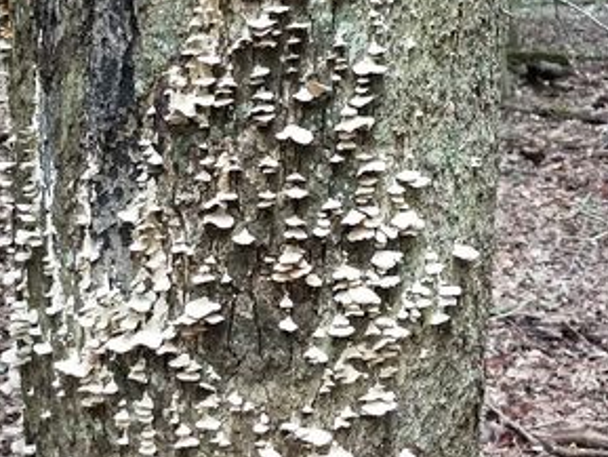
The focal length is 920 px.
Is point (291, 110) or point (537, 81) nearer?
point (291, 110)

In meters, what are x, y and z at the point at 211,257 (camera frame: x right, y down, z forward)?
(-0.13, 0.04, 1.25)

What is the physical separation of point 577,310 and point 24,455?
4598 millimetres

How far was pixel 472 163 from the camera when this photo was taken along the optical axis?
4.45 feet

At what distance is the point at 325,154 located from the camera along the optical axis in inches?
49.0

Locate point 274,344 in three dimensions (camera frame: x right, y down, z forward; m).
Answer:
(-0.04, 0.16, 1.27)

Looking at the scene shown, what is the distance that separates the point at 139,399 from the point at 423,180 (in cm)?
51

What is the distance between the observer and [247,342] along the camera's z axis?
49.9 inches

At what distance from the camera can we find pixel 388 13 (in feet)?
4.08

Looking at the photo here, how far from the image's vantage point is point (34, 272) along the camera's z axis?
141cm

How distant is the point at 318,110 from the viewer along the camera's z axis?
1236mm

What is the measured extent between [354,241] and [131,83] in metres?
0.37

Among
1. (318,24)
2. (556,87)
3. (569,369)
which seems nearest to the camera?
(318,24)

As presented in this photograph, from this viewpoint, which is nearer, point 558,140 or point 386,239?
point 386,239

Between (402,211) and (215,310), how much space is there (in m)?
0.29

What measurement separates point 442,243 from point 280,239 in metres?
0.25

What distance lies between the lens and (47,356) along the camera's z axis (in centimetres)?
140

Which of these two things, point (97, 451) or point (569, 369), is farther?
point (569, 369)

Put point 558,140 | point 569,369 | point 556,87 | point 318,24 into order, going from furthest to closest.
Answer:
1. point 556,87
2. point 558,140
3. point 569,369
4. point 318,24

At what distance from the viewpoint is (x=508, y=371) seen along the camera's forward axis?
4.90m

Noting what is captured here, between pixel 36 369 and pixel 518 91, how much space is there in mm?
10502

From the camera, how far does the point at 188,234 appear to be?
1.25m

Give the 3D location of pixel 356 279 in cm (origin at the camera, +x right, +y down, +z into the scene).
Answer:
(7, 7, 127)
